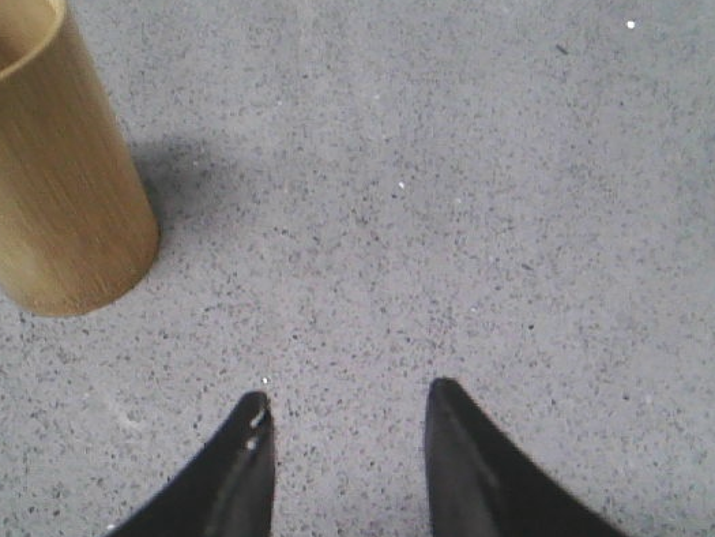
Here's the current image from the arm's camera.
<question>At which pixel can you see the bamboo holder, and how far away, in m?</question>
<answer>(29, 173), 0.246 meters</answer>
